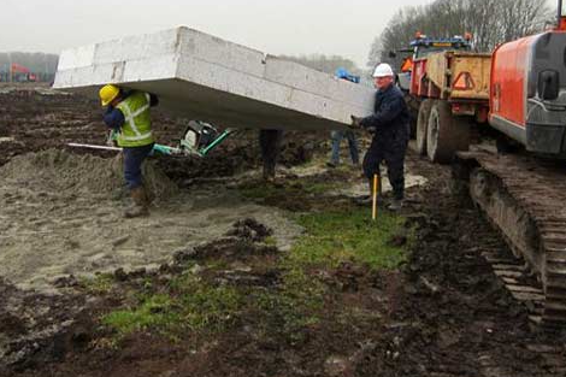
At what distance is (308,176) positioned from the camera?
1081 centimetres

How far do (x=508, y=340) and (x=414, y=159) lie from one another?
29.1 ft

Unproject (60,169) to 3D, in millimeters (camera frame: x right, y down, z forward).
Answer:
(-3250, -279, 9503)

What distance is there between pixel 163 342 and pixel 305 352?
89 centimetres

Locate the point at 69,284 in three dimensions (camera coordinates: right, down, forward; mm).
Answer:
(-1702, 767, 5224)

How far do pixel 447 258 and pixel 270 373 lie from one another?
302cm

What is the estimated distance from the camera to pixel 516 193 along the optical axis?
548 centimetres

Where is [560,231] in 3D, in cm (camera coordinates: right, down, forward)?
(189, 29, 470)

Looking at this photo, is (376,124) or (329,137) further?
(329,137)

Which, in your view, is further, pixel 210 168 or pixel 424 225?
pixel 210 168

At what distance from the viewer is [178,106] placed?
8.92m

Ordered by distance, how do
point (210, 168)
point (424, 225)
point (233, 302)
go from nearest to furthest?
point (233, 302), point (424, 225), point (210, 168)

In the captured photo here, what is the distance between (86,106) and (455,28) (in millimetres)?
28279

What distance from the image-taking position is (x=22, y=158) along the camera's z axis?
391 inches

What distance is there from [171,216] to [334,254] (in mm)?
2319

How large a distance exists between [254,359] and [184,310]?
894mm

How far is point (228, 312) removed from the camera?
4688 mm

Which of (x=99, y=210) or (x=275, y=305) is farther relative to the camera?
(x=99, y=210)

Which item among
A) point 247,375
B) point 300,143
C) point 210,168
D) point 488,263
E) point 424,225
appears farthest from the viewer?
point 300,143

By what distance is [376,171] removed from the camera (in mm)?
8196

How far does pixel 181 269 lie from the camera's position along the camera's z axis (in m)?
5.67

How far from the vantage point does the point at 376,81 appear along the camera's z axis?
26.6 feet

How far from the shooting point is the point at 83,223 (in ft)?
23.7
